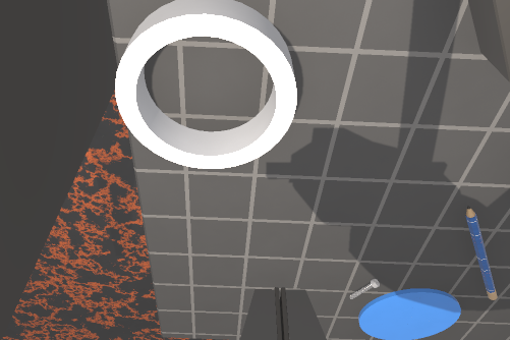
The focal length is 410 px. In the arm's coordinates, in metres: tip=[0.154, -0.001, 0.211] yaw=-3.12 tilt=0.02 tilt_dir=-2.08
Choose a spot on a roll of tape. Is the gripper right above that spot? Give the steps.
Roll of tape: pixel (185, 138)
Spot straight below the gripper: (262, 76)
Gap right in the image: about -0.048 m
Gap up in the image: about -0.036 m
Image right, in the arm's axes = (cos(yaw), sin(yaw)) = (cos(-3.12), sin(-3.12)) = (-1.000, -0.022)
Image up, in the arm's axes = (-sin(yaw), cos(yaw)) = (0.022, -1.000)
Move = gap right * image right + gap up * image up = -0.048 * (-1.000, -0.022) + (-0.036) * (0.022, -1.000) = (0.047, 0.037) m
Target = tip + move = (0.154, -0.001) + (0.047, 0.037) = (0.201, 0.036) m
Distance to move = sqrt(0.047^2 + 0.037^2) = 0.060 m
Lined up (within 0.02 m)? 0.060 >= 0.02, so no
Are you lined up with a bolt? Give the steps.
Bolt: pixel (373, 284)
Spot straight below the gripper: (262, 76)
Gap right in the image: about 0.104 m
Gap up in the image: about -0.208 m
Image right, in the arm's axes = (cos(yaw), sin(yaw)) = (cos(-3.12), sin(-3.12)) = (-1.000, -0.022)
Image up, in the arm's axes = (-sin(yaw), cos(yaw)) = (0.022, -1.000)
Move = gap right * image right + gap up * image up = 0.104 * (-1.000, -0.022) + (-0.208) * (0.022, -1.000) = (-0.109, 0.206) m
Target = tip + move = (0.154, -0.001) + (-0.109, 0.206) = (0.045, 0.205) m
Distance to move = sqrt((-0.109)^2 + 0.206^2) = 0.233 m
Lined up (within 0.02 m)? 0.233 >= 0.02, so no
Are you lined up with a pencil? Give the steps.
Pencil: pixel (480, 252)
Spot straight below the gripper: (262, 76)
Gap right in the image: about 0.181 m
Gap up in the image: about -0.160 m
Image right, in the arm's axes = (cos(yaw), sin(yaw)) = (cos(-3.12), sin(-3.12)) = (-1.000, -0.022)
Image up, in the arm's axes = (-sin(yaw), cos(yaw)) = (0.022, -1.000)
Move = gap right * image right + gap up * image up = 0.181 * (-1.000, -0.022) + (-0.160) * (0.022, -1.000) = (-0.185, 0.156) m
Target = tip + move = (0.154, -0.001) + (-0.185, 0.156) = (-0.031, 0.155) m
Distance to move = sqrt((-0.185)^2 + 0.156^2) = 0.242 m
Lined up (within 0.02 m)? 0.242 >= 0.02, so no
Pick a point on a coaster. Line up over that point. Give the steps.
Coaster: pixel (409, 314)
Spot straight below the gripper: (262, 76)
Gap right in the image: about 0.151 m
Gap up in the image: about -0.264 m
Image right, in the arm's axes = (cos(yaw), sin(yaw)) = (cos(-3.12), sin(-3.12)) = (-1.000, -0.022)
Image up, in the arm's axes = (-sin(yaw), cos(yaw)) = (0.022, -1.000)
Move = gap right * image right + gap up * image up = 0.151 * (-1.000, -0.022) + (-0.264) * (0.022, -1.000) = (-0.157, 0.261) m
Target = tip + move = (0.154, -0.001) + (-0.157, 0.261) = (-0.003, 0.260) m
Distance to move = sqrt((-0.157)^2 + 0.261^2) = 0.305 m
Lined up before the move (within 0.02 m)? 0.305 >= 0.02, so no
